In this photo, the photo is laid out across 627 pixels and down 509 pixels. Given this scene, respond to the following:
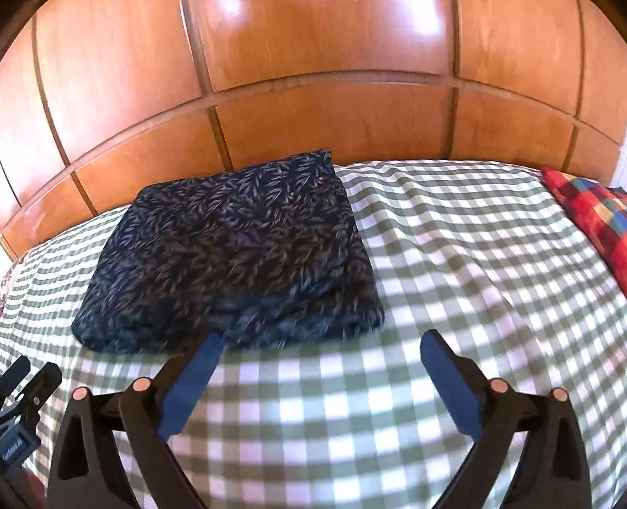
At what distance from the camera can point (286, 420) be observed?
0.143m

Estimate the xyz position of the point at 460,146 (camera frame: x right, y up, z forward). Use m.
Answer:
(0.288, 0.219, 0.408)

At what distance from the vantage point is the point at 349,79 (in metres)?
0.339

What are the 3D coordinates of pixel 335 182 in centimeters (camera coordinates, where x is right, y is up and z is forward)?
(2.1, 7.2, 24.6)

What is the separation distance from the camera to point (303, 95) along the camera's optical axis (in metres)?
0.357

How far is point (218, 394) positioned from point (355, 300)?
0.405ft

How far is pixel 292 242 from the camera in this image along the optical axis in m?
0.200

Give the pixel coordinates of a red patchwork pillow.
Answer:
(607,227)

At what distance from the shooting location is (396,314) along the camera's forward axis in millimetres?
191

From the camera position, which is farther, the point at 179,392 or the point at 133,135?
the point at 133,135

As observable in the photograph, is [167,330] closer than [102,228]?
Yes

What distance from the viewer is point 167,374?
73 millimetres

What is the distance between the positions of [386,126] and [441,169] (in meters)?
0.123

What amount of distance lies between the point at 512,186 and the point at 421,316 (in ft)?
1.075

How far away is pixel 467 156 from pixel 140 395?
57.5cm

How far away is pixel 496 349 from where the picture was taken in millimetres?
154

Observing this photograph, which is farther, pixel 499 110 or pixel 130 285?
pixel 499 110

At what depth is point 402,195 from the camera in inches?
12.40
